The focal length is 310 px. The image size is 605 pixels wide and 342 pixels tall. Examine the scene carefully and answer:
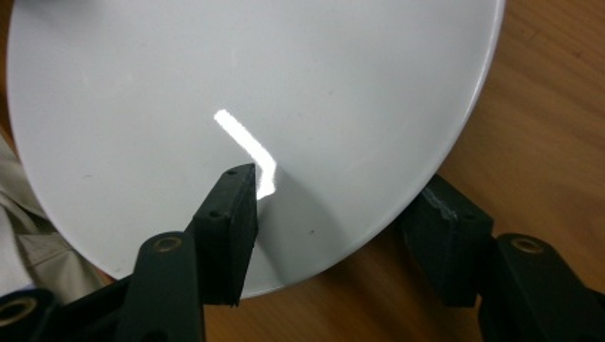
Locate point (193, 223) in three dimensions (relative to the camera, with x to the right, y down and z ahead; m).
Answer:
(-0.025, 0.012, 0.071)

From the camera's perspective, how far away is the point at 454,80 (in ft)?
0.251

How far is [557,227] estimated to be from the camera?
97 millimetres

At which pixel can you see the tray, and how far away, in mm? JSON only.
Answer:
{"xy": [378, 123], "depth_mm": 86}

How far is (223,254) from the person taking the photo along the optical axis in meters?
0.069

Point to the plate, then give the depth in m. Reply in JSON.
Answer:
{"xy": [250, 93], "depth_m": 0.101}

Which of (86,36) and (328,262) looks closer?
(328,262)

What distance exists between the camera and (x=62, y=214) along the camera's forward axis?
11.8cm

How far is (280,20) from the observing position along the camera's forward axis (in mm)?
99

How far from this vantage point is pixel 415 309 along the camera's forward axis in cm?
10.6

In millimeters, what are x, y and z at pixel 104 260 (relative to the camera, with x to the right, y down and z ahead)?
(-66, 30, 104)

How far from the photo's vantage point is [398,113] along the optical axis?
0.083 meters

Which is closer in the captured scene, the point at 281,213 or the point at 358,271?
the point at 281,213

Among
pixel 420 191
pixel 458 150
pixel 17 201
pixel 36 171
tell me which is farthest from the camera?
pixel 17 201

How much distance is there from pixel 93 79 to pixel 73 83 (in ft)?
0.038

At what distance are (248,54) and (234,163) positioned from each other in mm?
36

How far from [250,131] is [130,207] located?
0.052 metres

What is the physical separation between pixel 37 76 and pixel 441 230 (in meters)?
0.179

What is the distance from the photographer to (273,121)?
0.097 metres
